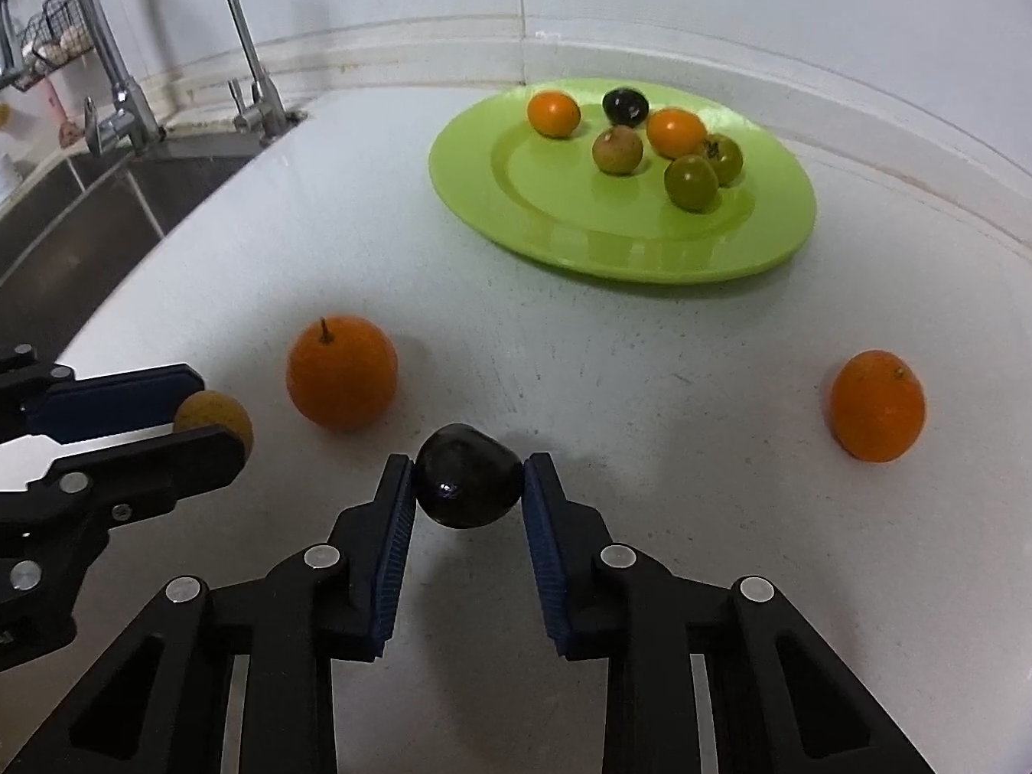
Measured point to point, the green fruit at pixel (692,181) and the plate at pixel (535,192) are 8.1 centimeters apart.
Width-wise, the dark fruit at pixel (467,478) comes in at 2.7 centimeters.
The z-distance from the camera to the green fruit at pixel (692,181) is 20.2 centimeters.
